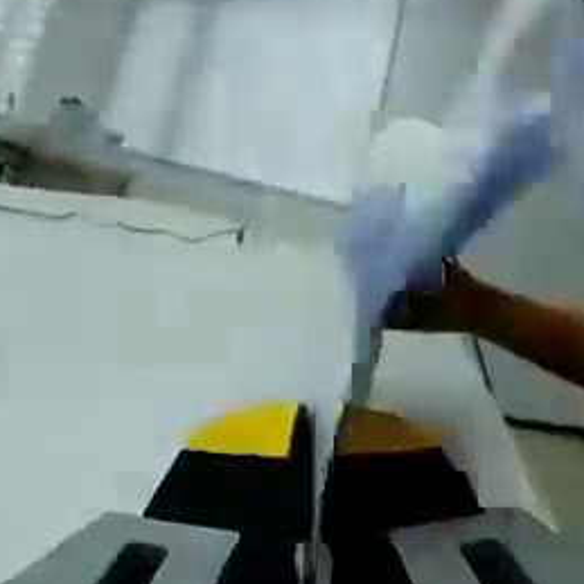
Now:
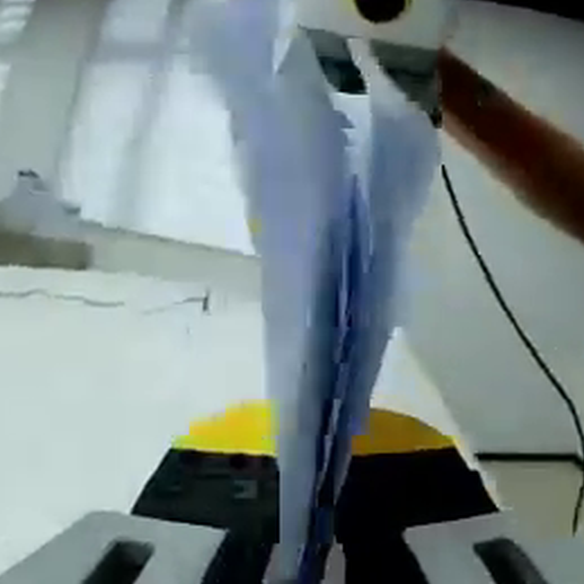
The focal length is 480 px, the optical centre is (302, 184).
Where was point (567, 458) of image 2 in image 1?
[578, 433]
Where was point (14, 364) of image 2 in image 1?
[48, 284]
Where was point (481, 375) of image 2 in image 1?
hidden
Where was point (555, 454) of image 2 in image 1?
[569, 427]
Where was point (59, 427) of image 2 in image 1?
[90, 348]
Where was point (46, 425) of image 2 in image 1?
[76, 346]
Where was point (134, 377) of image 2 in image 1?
[168, 304]
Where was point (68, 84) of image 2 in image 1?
[118, 15]
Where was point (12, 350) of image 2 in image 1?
[47, 271]
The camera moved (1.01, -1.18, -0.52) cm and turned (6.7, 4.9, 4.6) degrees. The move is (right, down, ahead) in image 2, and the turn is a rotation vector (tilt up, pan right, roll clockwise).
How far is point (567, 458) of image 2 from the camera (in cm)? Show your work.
Same point in image 1: (578, 433)
Lens distortion: too large to triangulate
Depth by eye ~ 197.7 cm
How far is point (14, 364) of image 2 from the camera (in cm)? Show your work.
Same point in image 1: (48, 284)
Lens distortion: too large to triangulate
Depth by eye ~ 46.6 cm
